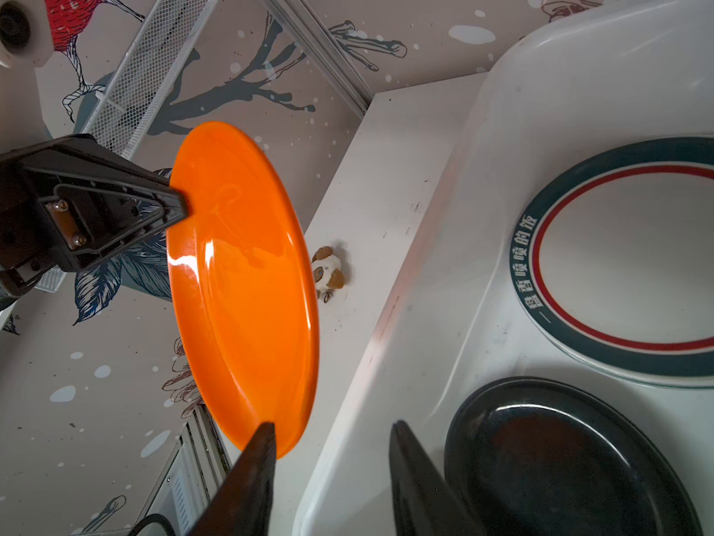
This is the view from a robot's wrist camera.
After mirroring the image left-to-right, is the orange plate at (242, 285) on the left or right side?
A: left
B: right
B

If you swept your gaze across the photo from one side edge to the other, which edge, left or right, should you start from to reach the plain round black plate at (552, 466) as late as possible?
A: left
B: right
A

